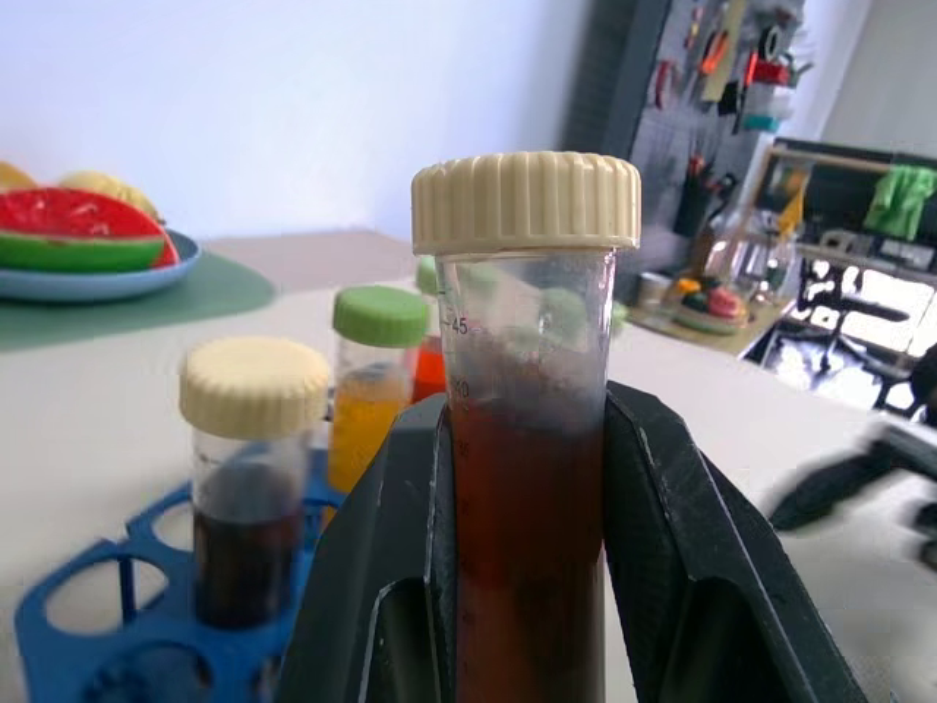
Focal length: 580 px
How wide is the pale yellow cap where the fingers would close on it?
1.2 centimeters
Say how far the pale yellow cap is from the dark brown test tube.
5.0 centimeters
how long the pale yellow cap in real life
3.2 centimeters
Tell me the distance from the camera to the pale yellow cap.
7.2 centimeters
